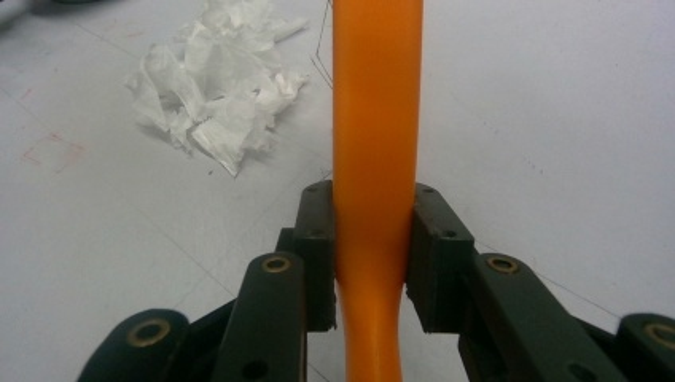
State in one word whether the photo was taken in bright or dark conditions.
Bright
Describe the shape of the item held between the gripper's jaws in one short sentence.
It is long and narrow, tapering toward the bottom of the photo.
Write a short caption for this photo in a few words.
Gripper holding an orange object near crumpled white paper
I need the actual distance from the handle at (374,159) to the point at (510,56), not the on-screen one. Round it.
21 centimeters
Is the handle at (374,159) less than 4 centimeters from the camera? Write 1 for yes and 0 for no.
0
